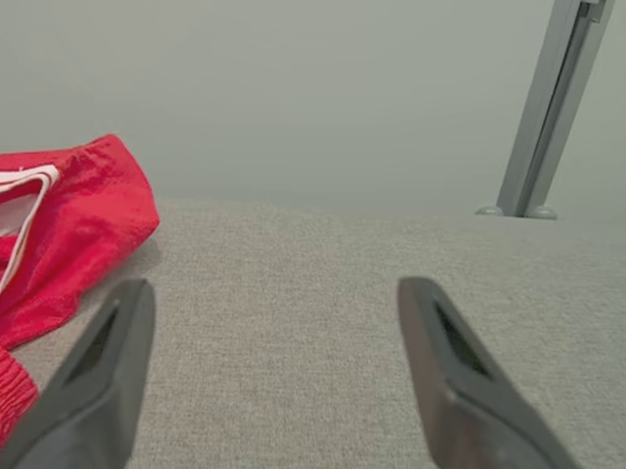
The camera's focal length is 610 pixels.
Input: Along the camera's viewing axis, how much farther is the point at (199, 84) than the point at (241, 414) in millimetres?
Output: 440 millimeters
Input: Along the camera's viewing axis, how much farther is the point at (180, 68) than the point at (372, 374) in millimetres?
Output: 400 millimeters
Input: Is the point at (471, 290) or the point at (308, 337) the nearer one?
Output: the point at (308, 337)
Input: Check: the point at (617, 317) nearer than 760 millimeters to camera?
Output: yes
